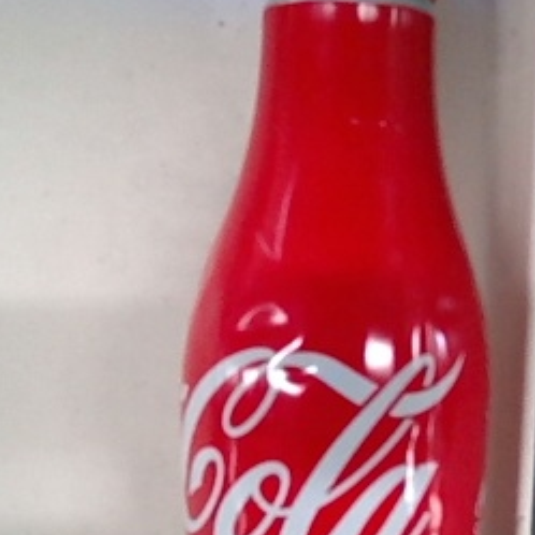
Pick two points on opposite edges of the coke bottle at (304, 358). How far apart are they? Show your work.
Physical size: about 4.6 cm
Opposite edges: (185, 358), (486, 358)
Size in the image = 486 - 185 = 301 px
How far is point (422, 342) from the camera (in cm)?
11.7
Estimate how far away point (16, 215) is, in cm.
17.1
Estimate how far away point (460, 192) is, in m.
0.17
